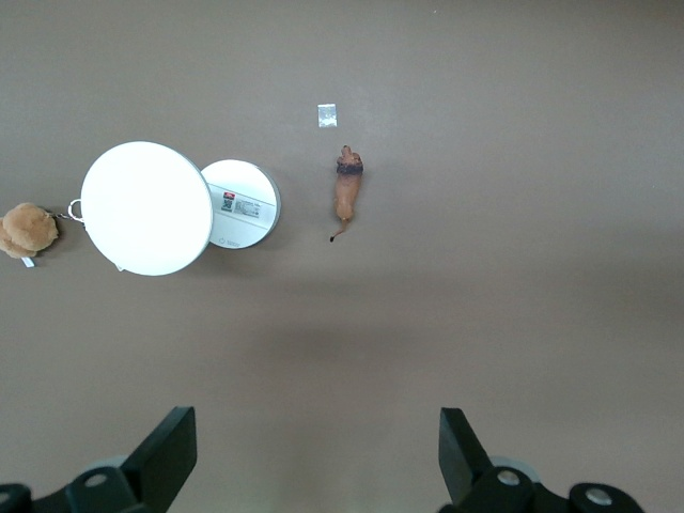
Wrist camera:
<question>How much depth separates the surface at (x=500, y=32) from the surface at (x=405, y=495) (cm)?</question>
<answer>About 12.0 cm.</answer>
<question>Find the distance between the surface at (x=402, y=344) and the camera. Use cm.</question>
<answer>About 61.8 cm.</answer>
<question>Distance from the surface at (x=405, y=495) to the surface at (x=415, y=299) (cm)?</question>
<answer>About 32.6 cm, straight-line.</answer>
